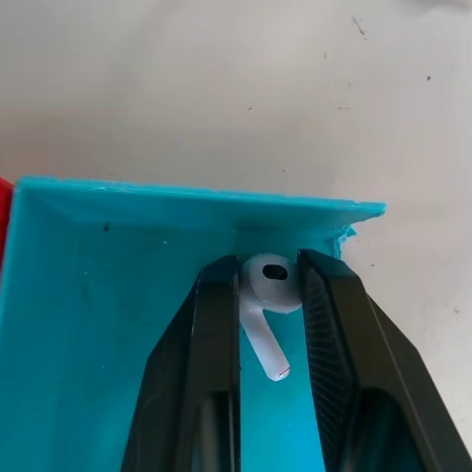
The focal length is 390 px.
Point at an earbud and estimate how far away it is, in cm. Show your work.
Position in the image: (270, 289)
Opposite edges: (268, 253), (272, 380)
Size in pixels = sqrt((272 - 268)^2 + (380 - 253)^2) = 127 px
Physical size: about 3.2 cm
Depth = focal length * physical size / size in pixels = 390 * 3.2 / 127 = 9.8 cm
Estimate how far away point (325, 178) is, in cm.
12.5
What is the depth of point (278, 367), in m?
0.10
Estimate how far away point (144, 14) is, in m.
0.12
